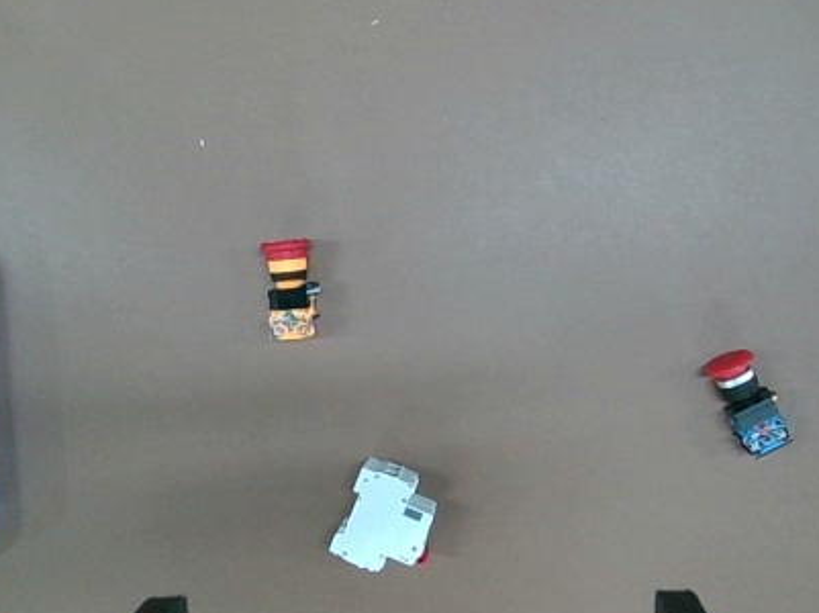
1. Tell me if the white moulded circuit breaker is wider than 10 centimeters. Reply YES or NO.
NO
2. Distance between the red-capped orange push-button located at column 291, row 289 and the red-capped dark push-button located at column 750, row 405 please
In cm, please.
around 36.3 centimeters
